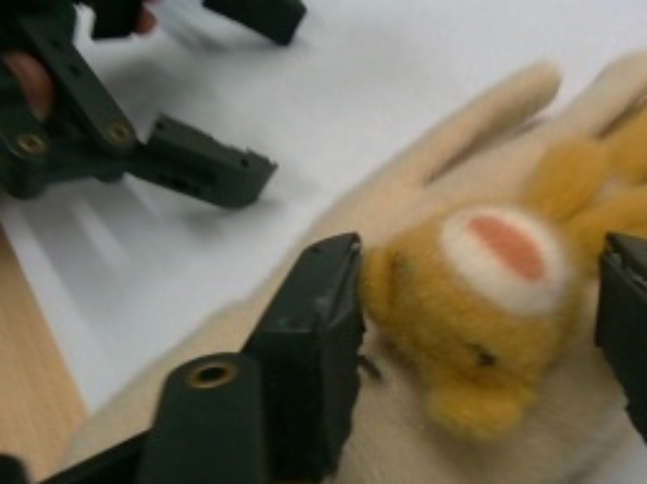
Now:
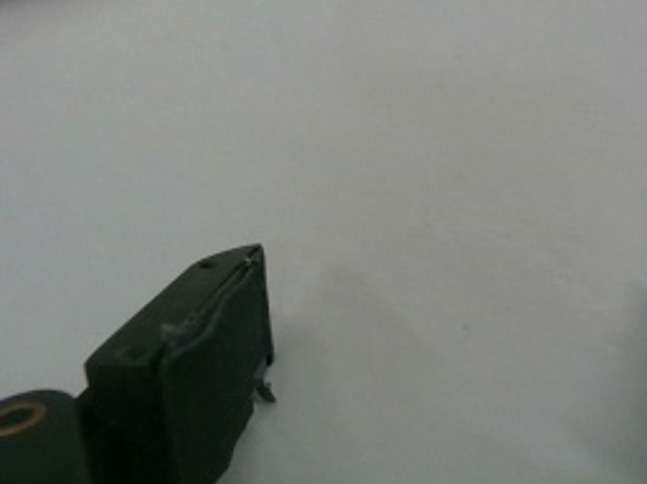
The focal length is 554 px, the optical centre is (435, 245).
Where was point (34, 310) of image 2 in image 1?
out of view
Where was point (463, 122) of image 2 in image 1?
out of view
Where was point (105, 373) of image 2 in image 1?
on the gripper
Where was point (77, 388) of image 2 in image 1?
on the gripper
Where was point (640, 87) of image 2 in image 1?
out of view
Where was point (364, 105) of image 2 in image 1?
out of view
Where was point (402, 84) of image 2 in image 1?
out of view
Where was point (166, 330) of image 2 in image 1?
on the gripper
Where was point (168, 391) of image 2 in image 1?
on the gripper
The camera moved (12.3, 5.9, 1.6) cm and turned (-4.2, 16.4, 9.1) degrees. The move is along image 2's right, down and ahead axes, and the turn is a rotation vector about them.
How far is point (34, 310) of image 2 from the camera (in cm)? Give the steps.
Match in image 1: out of view, so can't triangulate
Depth by eye ≈ 10.8 cm
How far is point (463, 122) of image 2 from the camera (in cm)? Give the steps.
Match in image 1: out of view, so can't triangulate
Depth by eye ≈ 13.0 cm
